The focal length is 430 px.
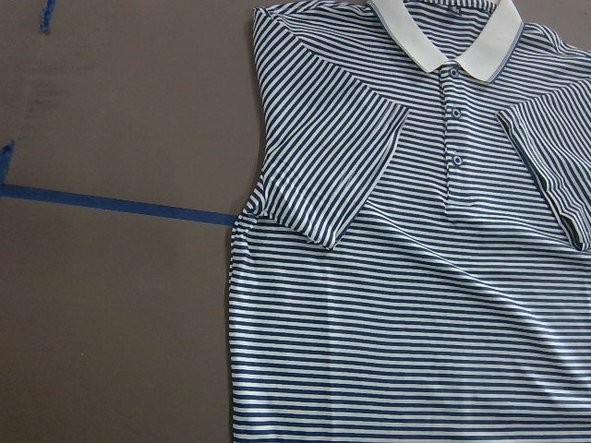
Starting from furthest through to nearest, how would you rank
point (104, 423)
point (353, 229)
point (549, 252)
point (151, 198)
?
point (549, 252) → point (353, 229) → point (151, 198) → point (104, 423)

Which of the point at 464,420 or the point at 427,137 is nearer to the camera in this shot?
the point at 464,420

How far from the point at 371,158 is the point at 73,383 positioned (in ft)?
1.020

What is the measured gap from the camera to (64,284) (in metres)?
0.331

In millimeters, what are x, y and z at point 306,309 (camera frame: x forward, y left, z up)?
(363, -9, -72)

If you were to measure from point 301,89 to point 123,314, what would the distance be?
257 millimetres

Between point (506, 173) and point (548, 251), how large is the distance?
0.087 metres

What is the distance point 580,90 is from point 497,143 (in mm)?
143

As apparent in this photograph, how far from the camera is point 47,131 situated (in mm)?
357

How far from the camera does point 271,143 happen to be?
1.285 feet

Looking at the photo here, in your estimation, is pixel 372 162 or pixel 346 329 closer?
pixel 346 329

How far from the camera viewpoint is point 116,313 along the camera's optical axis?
1.096 ft

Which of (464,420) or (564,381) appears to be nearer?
(464,420)

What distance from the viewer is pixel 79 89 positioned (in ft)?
1.216

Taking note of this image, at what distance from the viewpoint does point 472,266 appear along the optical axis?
40.3cm

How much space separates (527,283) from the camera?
1.343 feet

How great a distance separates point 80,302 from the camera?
1.086ft

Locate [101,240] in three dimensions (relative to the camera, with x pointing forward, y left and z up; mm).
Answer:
(345, 156, -13)

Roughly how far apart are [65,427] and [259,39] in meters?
0.369

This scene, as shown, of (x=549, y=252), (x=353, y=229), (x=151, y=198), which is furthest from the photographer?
(x=549, y=252)

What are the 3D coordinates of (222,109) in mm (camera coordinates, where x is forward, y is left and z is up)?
(395, 68, 106)

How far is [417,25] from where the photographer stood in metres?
0.469

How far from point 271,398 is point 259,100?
0.265 metres
